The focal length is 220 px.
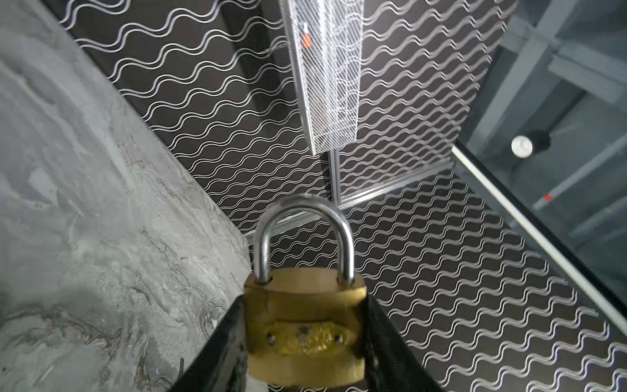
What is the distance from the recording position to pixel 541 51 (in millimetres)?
1693

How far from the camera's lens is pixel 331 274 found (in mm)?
89

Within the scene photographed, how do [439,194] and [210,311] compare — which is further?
[439,194]

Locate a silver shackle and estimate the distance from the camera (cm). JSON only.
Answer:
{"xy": [265, 244], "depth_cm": 8.5}

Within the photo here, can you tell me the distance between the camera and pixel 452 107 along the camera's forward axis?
0.774m

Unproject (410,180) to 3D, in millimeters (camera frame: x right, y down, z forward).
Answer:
(456, -11, 972)

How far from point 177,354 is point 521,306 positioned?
0.890 m

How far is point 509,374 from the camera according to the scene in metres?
0.572

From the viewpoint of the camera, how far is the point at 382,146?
0.801m

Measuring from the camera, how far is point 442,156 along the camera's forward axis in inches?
38.41

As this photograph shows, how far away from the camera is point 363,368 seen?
83mm

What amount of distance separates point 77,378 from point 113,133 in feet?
0.946

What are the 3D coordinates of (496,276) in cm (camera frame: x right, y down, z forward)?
(60.8, 28.1, 70.4)

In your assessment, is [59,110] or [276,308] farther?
[59,110]

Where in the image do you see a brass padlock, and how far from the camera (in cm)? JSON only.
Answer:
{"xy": [302, 326], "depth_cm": 7.7}

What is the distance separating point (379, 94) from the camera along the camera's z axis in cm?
63.4

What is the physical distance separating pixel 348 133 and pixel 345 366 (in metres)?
0.445

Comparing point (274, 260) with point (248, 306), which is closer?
point (248, 306)

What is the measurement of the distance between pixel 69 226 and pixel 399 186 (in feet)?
3.249
